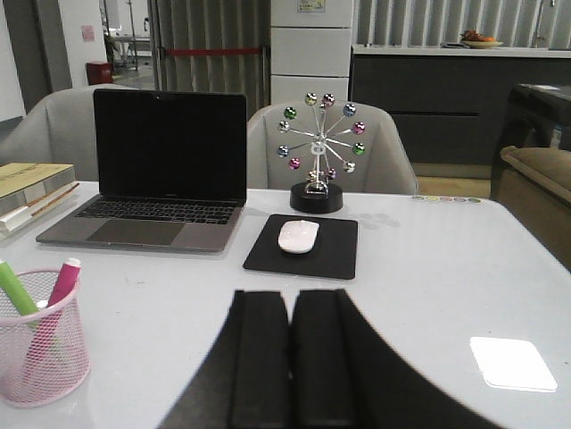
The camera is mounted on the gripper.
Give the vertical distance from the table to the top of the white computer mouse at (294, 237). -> It reaches 2.7 cm.
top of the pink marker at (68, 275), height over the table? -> Its top is 12.1 cm up.
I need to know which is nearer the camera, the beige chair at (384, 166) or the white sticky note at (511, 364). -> The white sticky note is closer.
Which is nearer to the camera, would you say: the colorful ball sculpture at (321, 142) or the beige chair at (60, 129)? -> Should be the colorful ball sculpture.
